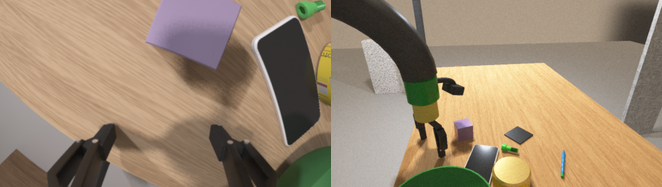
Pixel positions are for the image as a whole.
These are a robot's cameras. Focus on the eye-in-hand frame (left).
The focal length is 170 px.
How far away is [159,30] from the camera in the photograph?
86mm

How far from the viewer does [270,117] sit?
0.154m

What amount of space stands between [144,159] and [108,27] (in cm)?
13.2

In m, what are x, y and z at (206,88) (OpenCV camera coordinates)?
(0.036, -0.005, 0.143)

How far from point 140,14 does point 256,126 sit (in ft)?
0.517

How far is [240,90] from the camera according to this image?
0.144 metres

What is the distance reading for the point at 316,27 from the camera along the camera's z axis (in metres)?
0.124

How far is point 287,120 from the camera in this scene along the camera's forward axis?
0.147 metres

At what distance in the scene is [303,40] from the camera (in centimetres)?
12.2

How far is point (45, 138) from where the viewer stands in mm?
880

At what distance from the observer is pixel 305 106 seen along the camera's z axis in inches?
5.64

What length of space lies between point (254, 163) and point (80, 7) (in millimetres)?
186

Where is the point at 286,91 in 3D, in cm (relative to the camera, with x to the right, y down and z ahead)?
(12.3, -0.4, 13.7)

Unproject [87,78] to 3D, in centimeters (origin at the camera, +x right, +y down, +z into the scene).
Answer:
(-7.0, -1.4, 13.6)

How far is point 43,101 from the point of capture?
141 mm
